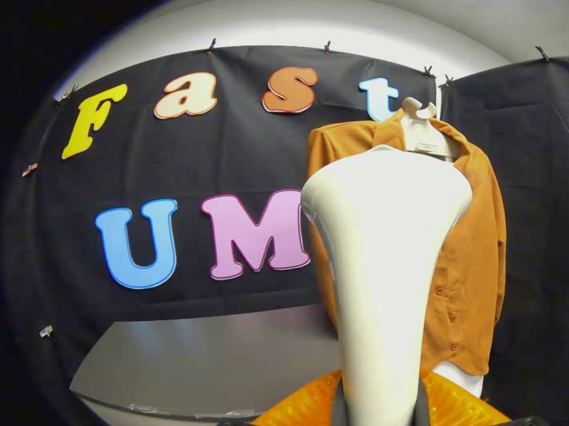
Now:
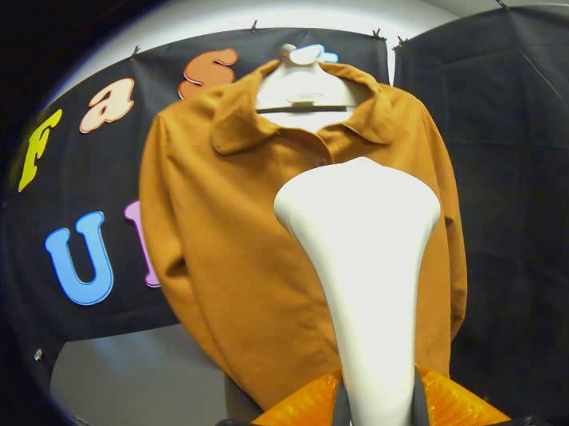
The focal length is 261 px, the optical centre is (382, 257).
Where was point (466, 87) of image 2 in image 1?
[504, 134]
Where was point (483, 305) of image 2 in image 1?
[504, 318]
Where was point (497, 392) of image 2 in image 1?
[510, 396]
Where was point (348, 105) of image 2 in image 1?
[447, 156]
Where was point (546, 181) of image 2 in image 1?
[562, 218]
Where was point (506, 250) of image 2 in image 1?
[527, 272]
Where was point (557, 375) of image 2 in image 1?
[564, 377]
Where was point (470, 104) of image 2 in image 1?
[506, 150]
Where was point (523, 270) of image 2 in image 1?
[540, 288]
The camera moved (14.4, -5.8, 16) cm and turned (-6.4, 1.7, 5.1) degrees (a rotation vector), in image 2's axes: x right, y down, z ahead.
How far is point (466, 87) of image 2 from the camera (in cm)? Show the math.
In image 1: (504, 134)
Lens distortion: too large to triangulate
Depth by eye ≈ 71.7 cm
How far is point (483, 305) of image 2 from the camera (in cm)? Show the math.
In image 1: (504, 318)
Lens distortion: too large to triangulate
Depth by eye ≈ 84.2 cm
